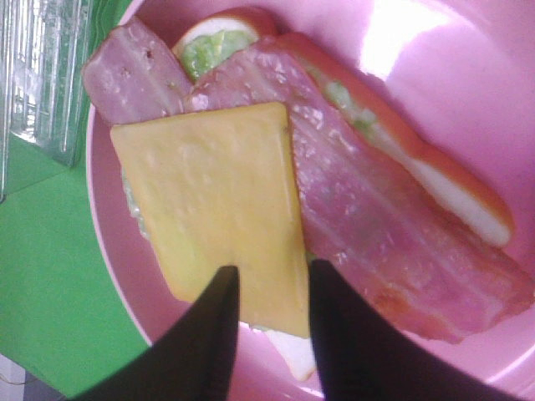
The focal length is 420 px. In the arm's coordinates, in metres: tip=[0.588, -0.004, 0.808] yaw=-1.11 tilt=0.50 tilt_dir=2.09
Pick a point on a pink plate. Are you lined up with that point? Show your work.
Pink plate: pixel (454, 60)
Spot straight below the gripper: (306, 248)
Gap right in the picture ≈ 0.032 m
Gap up in the picture ≈ 0.061 m
Picture right, in the arm's axes = (cos(yaw), sin(yaw)) = (cos(-1.11), sin(-1.11)) = (0.445, -0.896)
Picture up, in the arm's axes = (-sin(yaw), cos(yaw)) = (0.896, 0.445)
Move = gap right · picture right + gap up · picture up = 0.032 · (0.445, -0.896) + 0.061 · (0.896, 0.445) = (0.069, -0.002) m
New position = tip + move = (0.588, -0.004) + (0.069, -0.002) = (0.657, -0.006) m
Length of the move = √(0.069² + (-0.002)²) = 0.069 m
Lined up (within 0.02 m)? 0.069 ≥ 0.02, so no
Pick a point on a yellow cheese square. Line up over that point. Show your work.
Yellow cheese square: pixel (211, 173)
Spot straight below the gripper: (306, 248)
Gap right in the picture ≈ -0.040 m
Gap up in the picture ≈ 0.020 m
Picture right, in the arm's axes = (cos(yaw), sin(yaw)) = (cos(-1.11), sin(-1.11)) = (0.445, -0.896)
Picture up, in the arm's axes = (-sin(yaw), cos(yaw)) = (0.896, 0.445)
Move = gap right · picture right + gap up · picture up = -0.040 · (0.445, -0.896) + 0.020 · (0.896, 0.445) = (0.000, 0.045) m
New position = tip + move = (0.588, -0.004) + (0.000, 0.045) = (0.588, 0.041) m
Length of the move = √(0.000² + 0.045²) = 0.045 m
Already lined up (within 0.02 m)? 0.045 ≥ 0.02, so no
